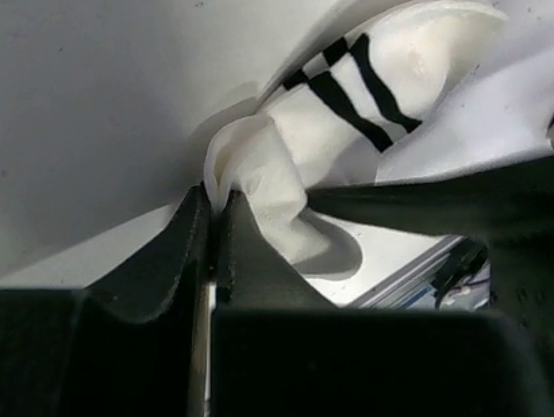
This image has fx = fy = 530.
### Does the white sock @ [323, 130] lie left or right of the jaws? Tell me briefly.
Right, no doubt.

